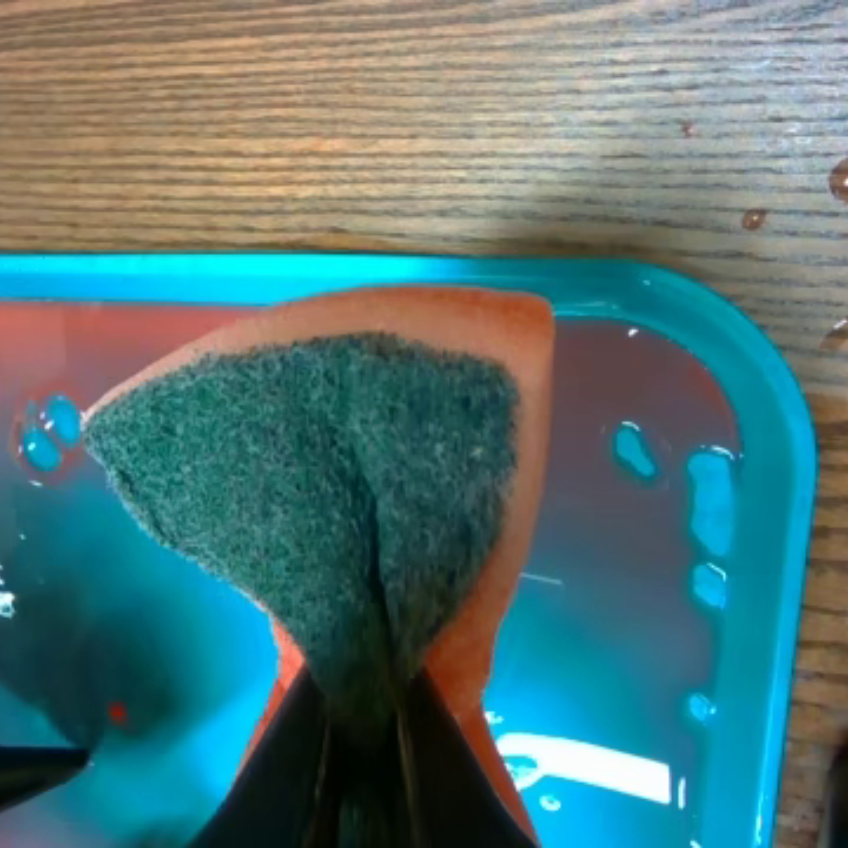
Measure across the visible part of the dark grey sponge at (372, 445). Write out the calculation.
Real size ≈ 3.7 cm
Edge pixels: (232, 583), (465, 355)
Size in the image = √((465 - 232)² + (583 - 355)²) = 326 px
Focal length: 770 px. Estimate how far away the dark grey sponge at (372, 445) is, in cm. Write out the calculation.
Distance = focal length × real size / size in the image = 770 × 3.7 / 326 = 8.7 cm
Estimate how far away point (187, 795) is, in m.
0.274
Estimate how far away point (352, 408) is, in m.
0.085
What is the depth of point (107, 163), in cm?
23.4
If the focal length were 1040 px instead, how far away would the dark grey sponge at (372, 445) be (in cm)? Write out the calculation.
Distance = focal length × real size / size in the image = 1040 × 3.7 / 326 = 11.8 cm
